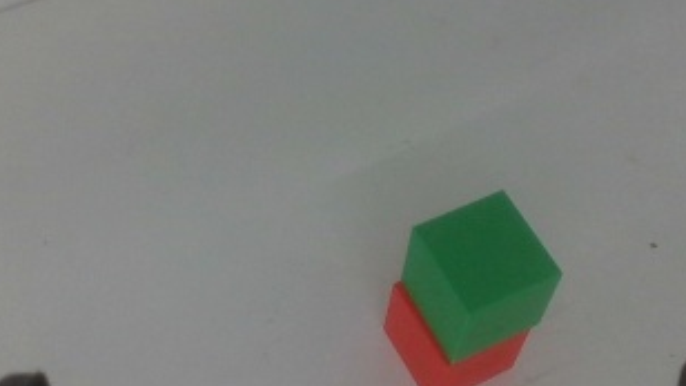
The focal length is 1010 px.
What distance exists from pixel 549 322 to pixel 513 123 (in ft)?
0.451

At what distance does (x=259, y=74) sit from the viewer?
2.116ft

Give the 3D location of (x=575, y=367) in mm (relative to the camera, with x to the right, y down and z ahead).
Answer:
(123, 92, 531)

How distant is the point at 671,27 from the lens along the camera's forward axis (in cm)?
67.0

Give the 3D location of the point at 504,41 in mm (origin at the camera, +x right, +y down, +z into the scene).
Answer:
(106, -100, 662)

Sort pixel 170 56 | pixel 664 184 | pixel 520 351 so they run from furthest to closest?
pixel 170 56
pixel 664 184
pixel 520 351

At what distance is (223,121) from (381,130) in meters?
0.098

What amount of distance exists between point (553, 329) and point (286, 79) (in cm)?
23.2

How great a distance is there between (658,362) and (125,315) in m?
0.285

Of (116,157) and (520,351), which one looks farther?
(116,157)

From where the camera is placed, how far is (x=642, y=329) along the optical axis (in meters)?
0.544

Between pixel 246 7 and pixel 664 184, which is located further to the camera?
pixel 246 7

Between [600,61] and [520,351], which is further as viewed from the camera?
[600,61]

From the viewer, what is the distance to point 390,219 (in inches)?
22.98

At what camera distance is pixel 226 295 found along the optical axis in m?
0.555

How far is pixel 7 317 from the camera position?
54.5cm

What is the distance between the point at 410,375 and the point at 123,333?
155mm

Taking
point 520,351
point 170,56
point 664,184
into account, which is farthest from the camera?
point 170,56

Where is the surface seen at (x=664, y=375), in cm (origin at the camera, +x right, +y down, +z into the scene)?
(16.9, 9.6, 52.9)

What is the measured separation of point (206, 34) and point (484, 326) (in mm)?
312

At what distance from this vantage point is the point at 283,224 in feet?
1.907

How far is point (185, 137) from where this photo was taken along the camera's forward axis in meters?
0.617

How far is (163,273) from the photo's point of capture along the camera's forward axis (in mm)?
562
